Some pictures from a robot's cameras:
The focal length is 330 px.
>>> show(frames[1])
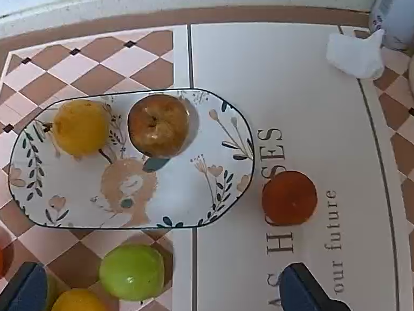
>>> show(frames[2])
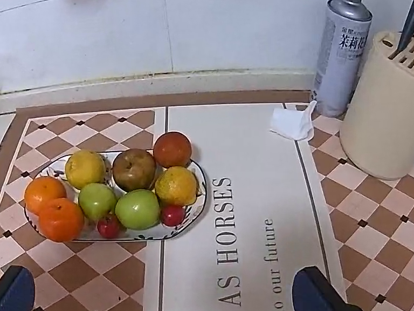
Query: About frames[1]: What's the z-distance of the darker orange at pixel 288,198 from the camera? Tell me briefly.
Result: Around 292 millimeters.
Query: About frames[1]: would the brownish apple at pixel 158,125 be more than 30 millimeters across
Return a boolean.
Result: True
